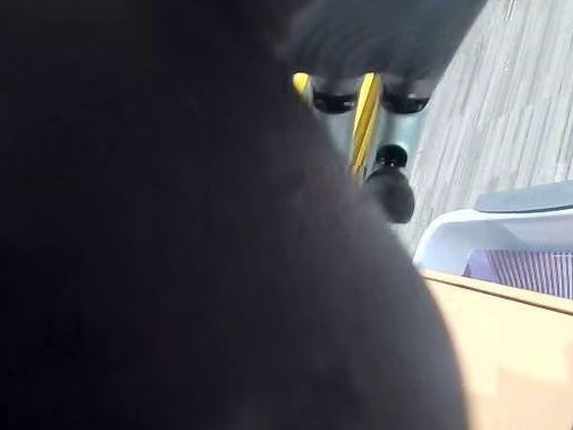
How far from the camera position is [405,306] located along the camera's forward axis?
0.072m

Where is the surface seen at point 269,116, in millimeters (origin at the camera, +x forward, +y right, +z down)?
(65, -3, -18)

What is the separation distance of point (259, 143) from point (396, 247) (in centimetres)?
3.8

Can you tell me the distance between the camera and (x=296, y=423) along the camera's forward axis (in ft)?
0.180

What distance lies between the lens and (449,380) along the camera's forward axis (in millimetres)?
75

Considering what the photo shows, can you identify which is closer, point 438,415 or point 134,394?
point 134,394

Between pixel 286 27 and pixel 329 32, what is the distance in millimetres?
24

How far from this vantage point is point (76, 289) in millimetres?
51

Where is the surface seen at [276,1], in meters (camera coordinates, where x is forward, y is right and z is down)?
(0.070, -0.002, -0.040)

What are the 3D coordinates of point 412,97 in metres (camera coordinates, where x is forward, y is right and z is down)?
(0.127, 0.043, -0.041)

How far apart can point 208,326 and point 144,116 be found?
3.3cm

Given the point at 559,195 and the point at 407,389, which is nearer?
the point at 407,389

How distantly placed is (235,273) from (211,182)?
15 millimetres

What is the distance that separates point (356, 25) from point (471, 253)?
447 mm

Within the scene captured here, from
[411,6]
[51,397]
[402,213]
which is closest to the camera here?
[51,397]

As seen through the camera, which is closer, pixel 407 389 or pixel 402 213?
pixel 407 389

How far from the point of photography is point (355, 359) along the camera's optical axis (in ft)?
0.204

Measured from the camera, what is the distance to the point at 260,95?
65mm

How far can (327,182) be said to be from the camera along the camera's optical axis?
70mm

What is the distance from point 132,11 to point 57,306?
4.5 centimetres

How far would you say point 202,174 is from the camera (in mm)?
57

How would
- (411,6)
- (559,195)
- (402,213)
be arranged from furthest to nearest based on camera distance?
(559,195)
(402,213)
(411,6)

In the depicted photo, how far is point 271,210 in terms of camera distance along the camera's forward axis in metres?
0.061
